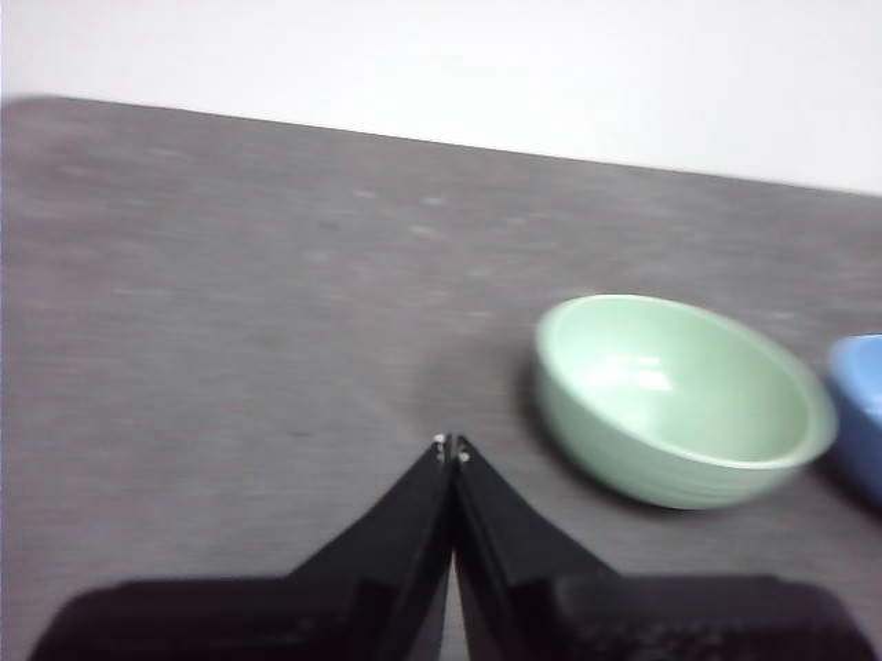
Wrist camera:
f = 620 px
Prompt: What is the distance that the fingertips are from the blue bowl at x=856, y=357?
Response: 0.329 m

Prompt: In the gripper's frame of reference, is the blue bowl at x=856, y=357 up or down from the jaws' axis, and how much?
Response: 0.070 m down

